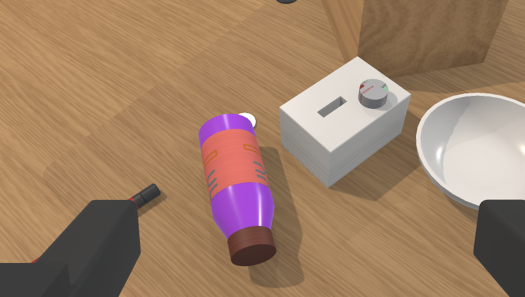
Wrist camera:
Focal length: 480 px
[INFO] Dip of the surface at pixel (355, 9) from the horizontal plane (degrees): 90°
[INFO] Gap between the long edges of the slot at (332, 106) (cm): 0.7 centimeters
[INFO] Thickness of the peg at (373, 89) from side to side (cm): 2.0 centimeters
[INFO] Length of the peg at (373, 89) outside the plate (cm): 1.0 centimeters
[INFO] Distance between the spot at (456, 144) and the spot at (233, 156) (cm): 17.5 centimeters
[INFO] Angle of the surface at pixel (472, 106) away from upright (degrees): 27°
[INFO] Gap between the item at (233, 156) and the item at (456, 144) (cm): 10.7 centimeters
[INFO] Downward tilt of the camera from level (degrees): 53°
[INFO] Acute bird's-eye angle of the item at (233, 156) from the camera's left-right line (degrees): 77°
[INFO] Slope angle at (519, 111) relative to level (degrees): 74°
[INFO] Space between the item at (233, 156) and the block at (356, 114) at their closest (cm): 2.0 centimeters
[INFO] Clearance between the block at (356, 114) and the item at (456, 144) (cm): 1.3 centimeters
